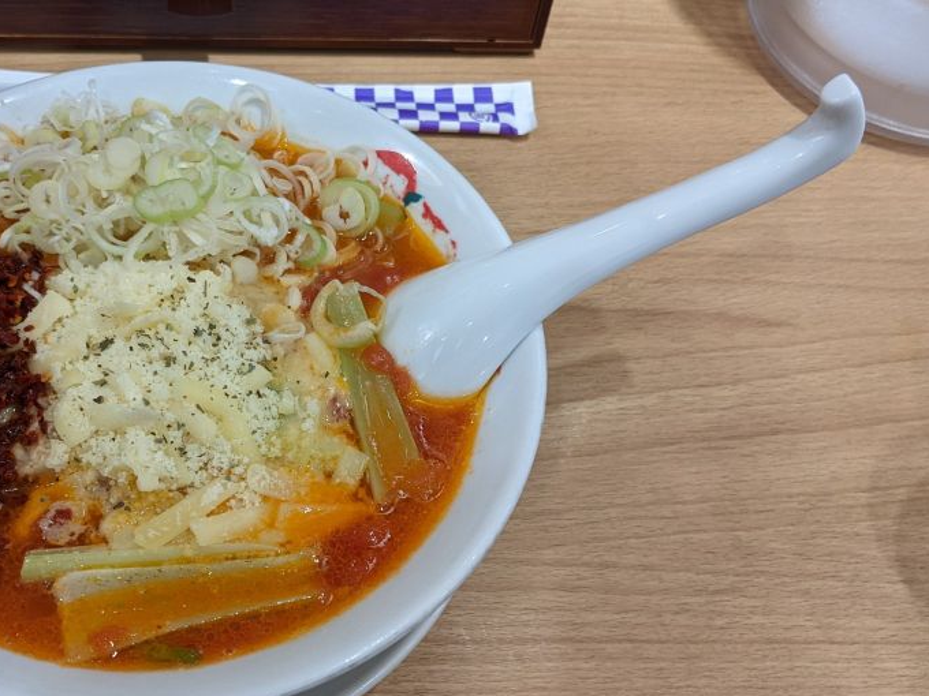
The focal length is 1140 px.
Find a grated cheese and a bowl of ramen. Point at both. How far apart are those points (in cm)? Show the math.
Grated cheese: pixel (153, 374), depth ≈ 33.7 cm
Bowl of ramen: pixel (133, 396), depth ≈ 33.1 cm
Offset in the image plane ≈ 0.8 cm
Depth offset = 33.7 - 33.1 = 0.6 cm
Straight-line distance = √(offset in the image plane² + depth offset²) = √(0.8² + 0.6²) = 1.0 cm
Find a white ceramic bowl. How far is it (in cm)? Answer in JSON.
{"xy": [84, 685], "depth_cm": 28.7}
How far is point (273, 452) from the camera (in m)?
0.335
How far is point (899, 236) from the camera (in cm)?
45.0
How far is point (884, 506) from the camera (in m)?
0.383
